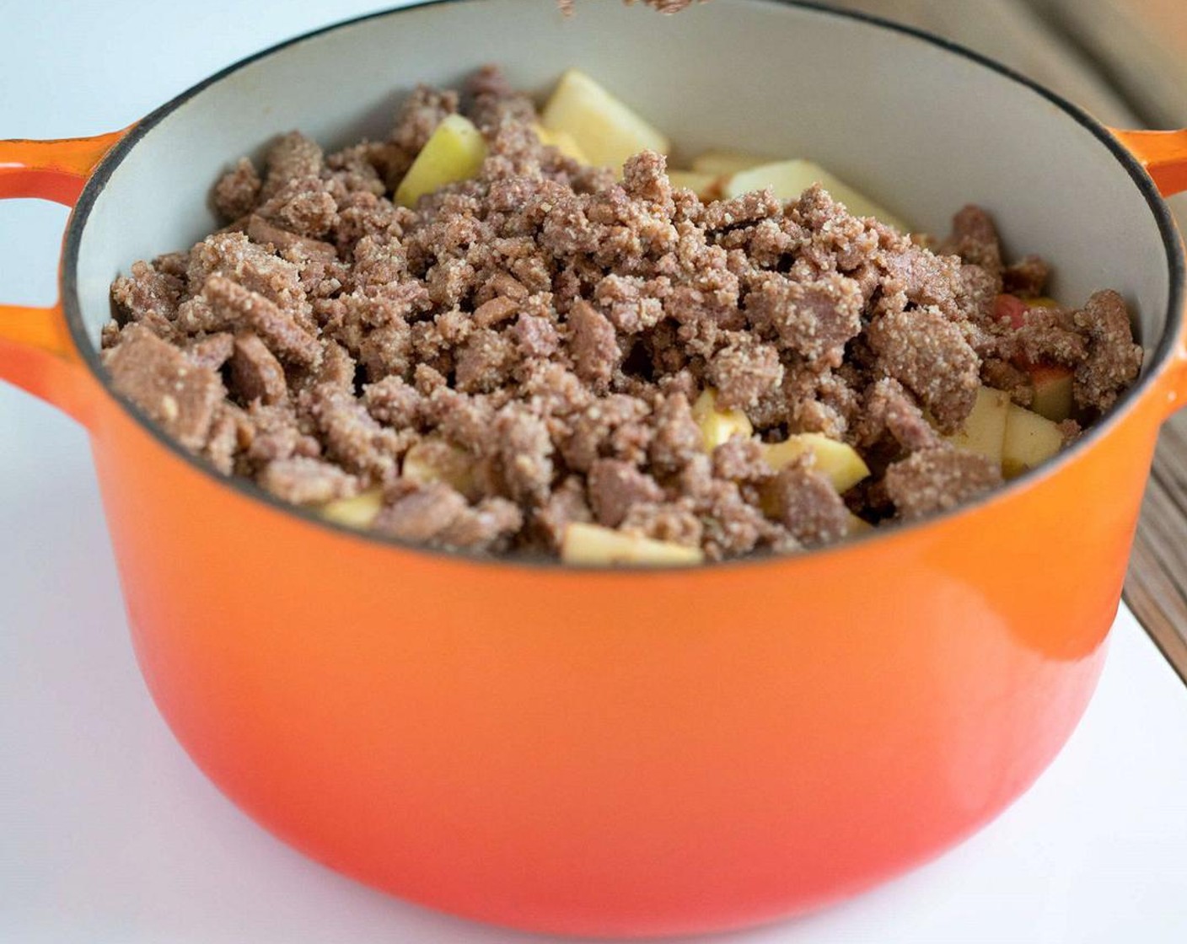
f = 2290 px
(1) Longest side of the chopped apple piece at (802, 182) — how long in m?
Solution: 0.042
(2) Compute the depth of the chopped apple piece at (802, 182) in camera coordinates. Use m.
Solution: 0.529
